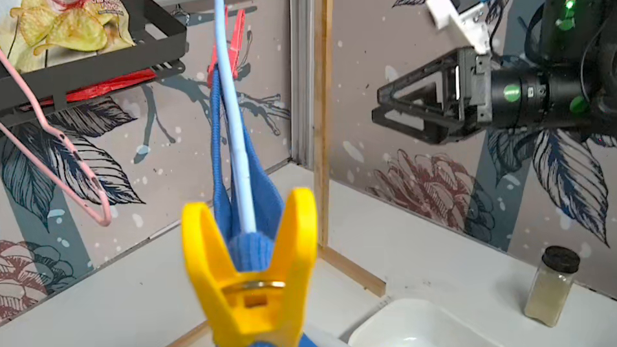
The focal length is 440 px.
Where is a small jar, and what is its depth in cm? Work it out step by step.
Location: (559, 261)
Opposite edges: (539, 321), (565, 247)
Apparent span = √((565 - 539)² + (321 - 247)²) = 78 px
True span ≈ 10.9 cm
Depth = focal length × true span / apparent span = 440 × 10.9 / 78 = 61.5 cm
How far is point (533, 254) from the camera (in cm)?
81.5
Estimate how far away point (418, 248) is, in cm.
79.5
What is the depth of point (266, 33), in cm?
96.9
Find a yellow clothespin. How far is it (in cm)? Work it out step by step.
Location: (253, 304)
Opposite edges: (195, 290), (310, 275)
Apparent span = √((310 - 195)² + (290 - 275)²) = 116 px
True span ≈ 2.3 cm
Depth = focal length × true span / apparent span = 440 × 2.3 / 116 = 8.7 cm
